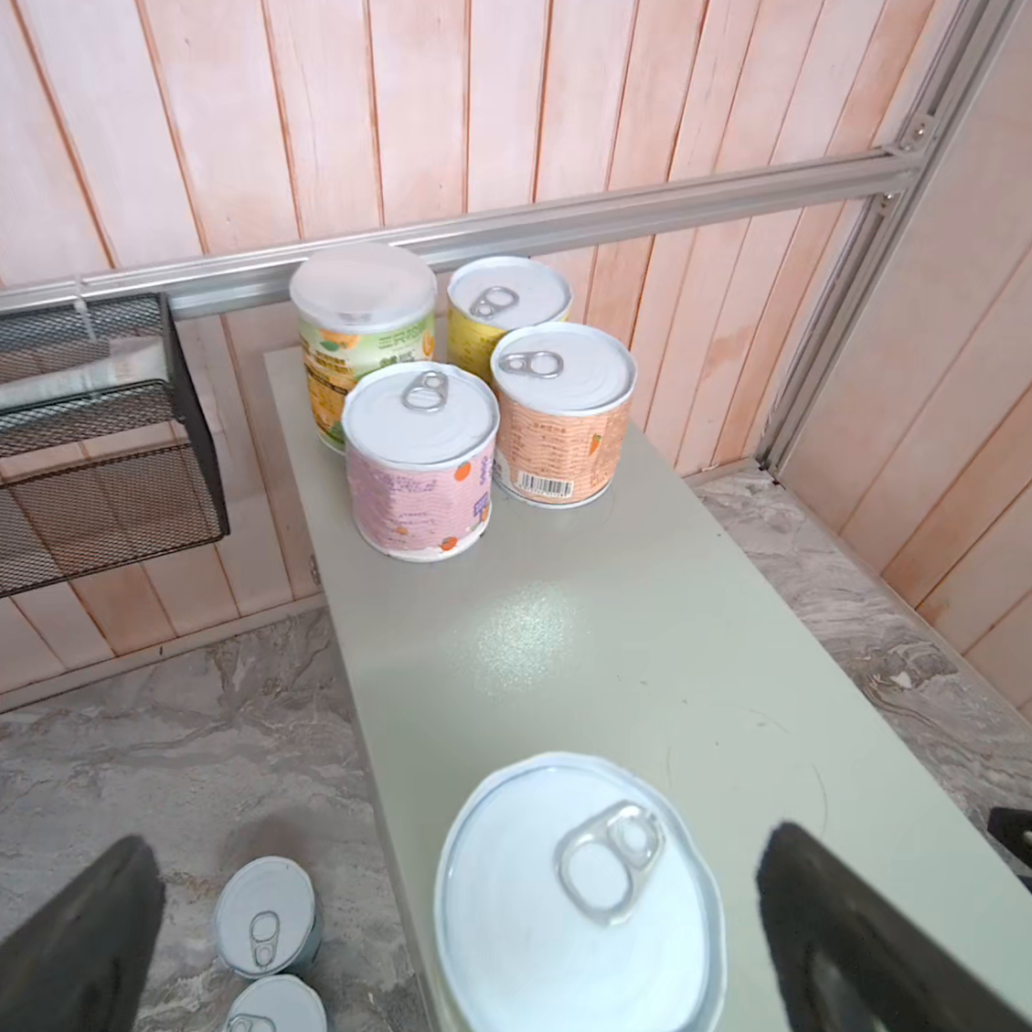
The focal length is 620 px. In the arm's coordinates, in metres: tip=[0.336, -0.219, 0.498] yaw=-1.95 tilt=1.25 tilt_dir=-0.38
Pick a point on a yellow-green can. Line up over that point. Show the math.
Yellow-green can: at (581, 895)
Spot straight below the gripper: (452, 979)
Error right in the picture ~ 0.034 m
Error up in the picture ~ 0.017 m
Picture right, in the arm's axes = (cos(yaw), sin(yaw)) = (cos(-1.95), sin(-1.95)) = (-0.370, -0.929)
Picture up, in the arm's axes = (-sin(yaw), cos(yaw)) = (0.929, -0.370)
Move = error right * picture right + error up * picture up = 0.034 * (-0.370, -0.929) + 0.017 * (0.929, -0.370) = (0.003, -0.038) m
New position = tip + move = (0.336, -0.219) + (0.003, -0.038) = (0.339, -0.257) m
Distance to move = sqrt(0.003**2 + (-0.038)**2) = 0.038 m
Lined up to begin with (within 0.02 m)? 0.038 >= 0.02, so no
